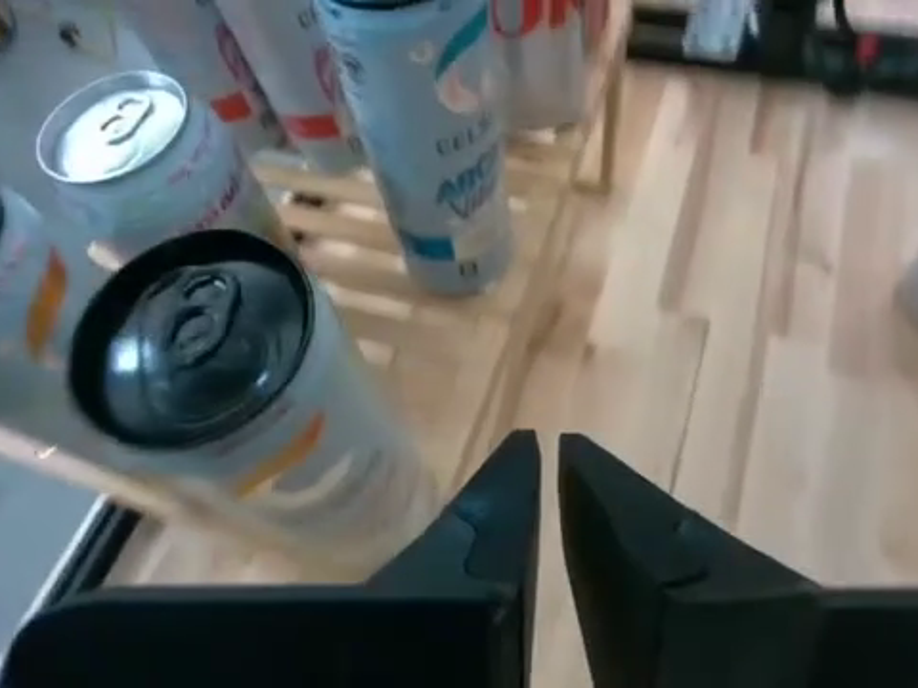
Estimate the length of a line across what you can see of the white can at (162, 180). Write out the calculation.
True span: about 5.7 cm
Opposite edges: (89, 226), (229, 140)
Span in pixels = sqrt((229 - 89)^2 + (226 - 140)^2) = 164 px
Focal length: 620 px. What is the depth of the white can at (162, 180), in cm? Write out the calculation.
Depth = focal length * true span / span in pixels = 620 * 5.7 / 164 = 21.5 cm
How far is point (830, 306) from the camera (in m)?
0.475
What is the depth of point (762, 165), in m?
0.547
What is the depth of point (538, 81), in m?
0.326
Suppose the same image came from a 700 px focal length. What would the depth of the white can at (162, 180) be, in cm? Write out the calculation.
Depth = focal length * true span / span in pixels = 700 * 5.7 / 164 = 24.3 cm
